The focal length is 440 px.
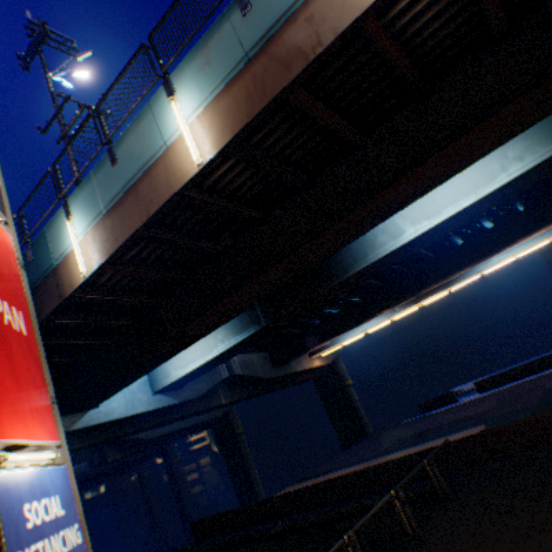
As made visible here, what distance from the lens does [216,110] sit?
31.1 ft

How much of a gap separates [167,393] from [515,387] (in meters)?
22.5

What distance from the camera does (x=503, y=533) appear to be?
8795 millimetres

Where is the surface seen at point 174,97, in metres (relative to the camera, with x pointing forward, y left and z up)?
(10.20, 2.37, 4.13)

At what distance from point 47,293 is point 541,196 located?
23.6 metres

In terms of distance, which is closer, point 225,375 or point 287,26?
point 287,26

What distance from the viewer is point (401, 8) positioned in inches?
321

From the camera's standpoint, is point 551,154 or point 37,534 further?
point 551,154

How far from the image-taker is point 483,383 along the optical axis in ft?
112

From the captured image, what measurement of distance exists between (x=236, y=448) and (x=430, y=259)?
106ft

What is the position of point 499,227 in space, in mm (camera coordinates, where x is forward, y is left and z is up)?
(24519, -12150, 2606)

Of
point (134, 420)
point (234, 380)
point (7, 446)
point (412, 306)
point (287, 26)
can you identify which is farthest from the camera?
point (412, 306)

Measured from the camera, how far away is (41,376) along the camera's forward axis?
25.6 ft

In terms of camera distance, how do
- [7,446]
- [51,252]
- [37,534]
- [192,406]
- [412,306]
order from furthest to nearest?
1. [412,306]
2. [192,406]
3. [51,252]
4. [7,446]
5. [37,534]

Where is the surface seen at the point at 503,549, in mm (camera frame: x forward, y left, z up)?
(8121, -4153, -5032)

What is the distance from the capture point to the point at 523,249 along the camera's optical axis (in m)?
28.7

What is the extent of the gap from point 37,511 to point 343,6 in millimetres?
9288

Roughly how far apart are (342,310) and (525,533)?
21524mm

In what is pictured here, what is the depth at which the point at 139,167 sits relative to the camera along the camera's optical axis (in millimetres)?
10896

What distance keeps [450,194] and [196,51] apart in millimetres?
9666

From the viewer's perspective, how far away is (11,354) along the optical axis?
269 inches

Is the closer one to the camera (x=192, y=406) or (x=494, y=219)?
(x=494, y=219)

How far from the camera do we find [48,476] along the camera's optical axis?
6621 millimetres
